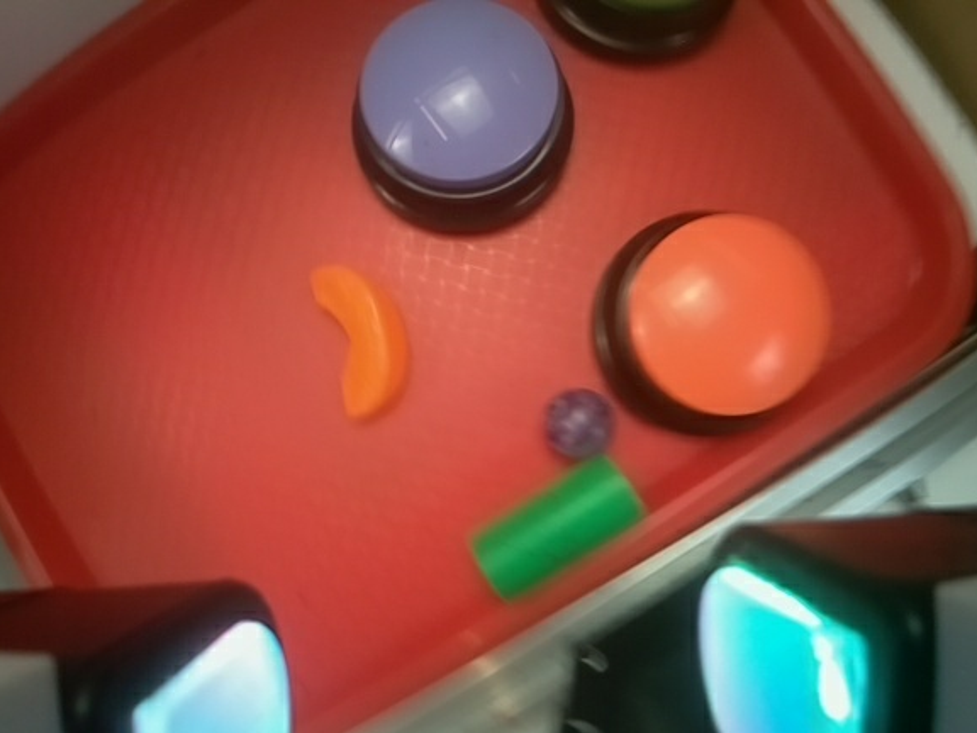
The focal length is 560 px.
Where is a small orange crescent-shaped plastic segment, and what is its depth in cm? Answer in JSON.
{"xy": [375, 374], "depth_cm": 21.5}
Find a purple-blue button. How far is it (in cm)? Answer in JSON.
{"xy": [462, 94], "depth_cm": 19.3}
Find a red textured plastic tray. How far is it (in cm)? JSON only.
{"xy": [175, 179], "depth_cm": 22.7}
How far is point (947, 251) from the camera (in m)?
0.22
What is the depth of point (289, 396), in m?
0.22
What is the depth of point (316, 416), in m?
0.22
